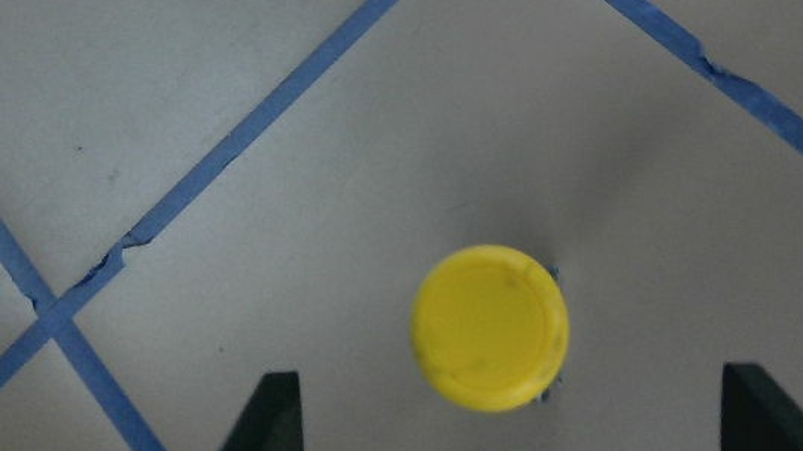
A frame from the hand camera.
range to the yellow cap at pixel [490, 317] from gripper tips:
1.7 cm
